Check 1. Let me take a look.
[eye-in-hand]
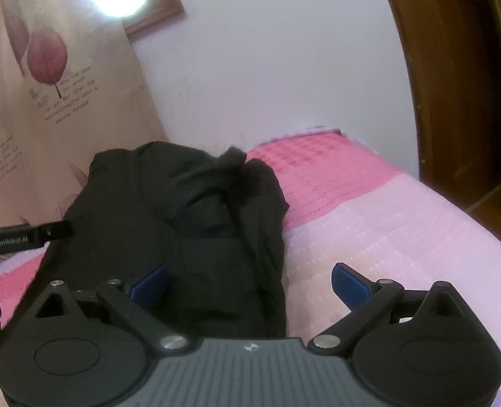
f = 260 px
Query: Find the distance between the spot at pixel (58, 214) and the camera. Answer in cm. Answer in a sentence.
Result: Seen from the camera, the spot at pixel (58, 214) lies at a depth of 44.9 centimeters.
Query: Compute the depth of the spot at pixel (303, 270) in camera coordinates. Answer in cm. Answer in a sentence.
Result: The camera sees the spot at pixel (303, 270) at a depth of 21.9 centimeters.
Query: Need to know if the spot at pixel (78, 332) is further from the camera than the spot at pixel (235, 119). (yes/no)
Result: No
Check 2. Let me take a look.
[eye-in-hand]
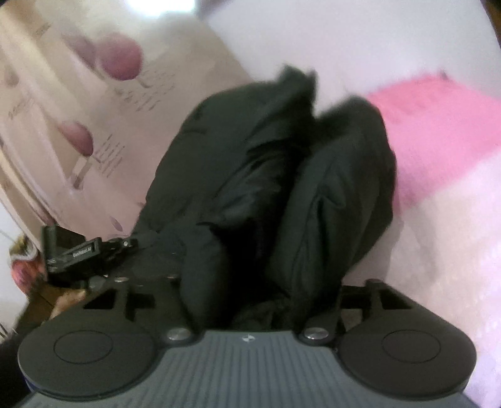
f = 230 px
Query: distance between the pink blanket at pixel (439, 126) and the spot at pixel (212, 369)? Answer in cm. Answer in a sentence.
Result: Taking depth into account, the pink blanket at pixel (439, 126) and the spot at pixel (212, 369) are 30.5 centimeters apart.
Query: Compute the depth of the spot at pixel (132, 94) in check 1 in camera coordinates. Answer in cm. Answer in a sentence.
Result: The range from the camera to the spot at pixel (132, 94) in check 1 is 42.0 centimeters.
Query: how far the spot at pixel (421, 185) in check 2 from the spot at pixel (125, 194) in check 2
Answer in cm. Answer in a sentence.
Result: The spot at pixel (421, 185) in check 2 and the spot at pixel (125, 194) in check 2 are 64.0 centimeters apart.
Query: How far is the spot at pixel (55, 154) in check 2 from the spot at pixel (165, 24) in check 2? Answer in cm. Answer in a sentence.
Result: The spot at pixel (165, 24) in check 2 lies at a distance from the spot at pixel (55, 154) in check 2 of about 54.6 centimeters.
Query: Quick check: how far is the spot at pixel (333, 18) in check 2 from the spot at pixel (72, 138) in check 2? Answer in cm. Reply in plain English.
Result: Straight-line distance, the spot at pixel (333, 18) in check 2 to the spot at pixel (72, 138) in check 2: 68.2 centimeters.
